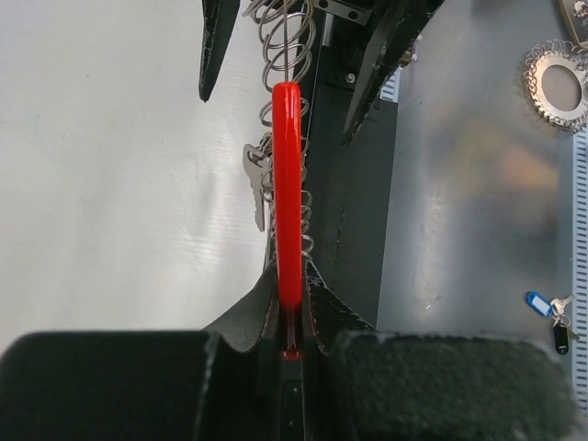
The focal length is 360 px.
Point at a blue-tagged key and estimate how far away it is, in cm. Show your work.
Location: (537, 302)
Endpoints: (527, 294), (552, 314)
Apparent size = √((552 - 527)² + (314 - 294)²) = 32 px
Physical size ≈ 5.0 cm
Depth = focal length · physical size / apparent size = 360 · 5.0 / 32 = 56.2 cm
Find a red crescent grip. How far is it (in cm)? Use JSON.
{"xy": [287, 123], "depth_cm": 8.1}
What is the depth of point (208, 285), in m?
0.448
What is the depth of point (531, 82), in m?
0.603
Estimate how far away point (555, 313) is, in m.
0.550
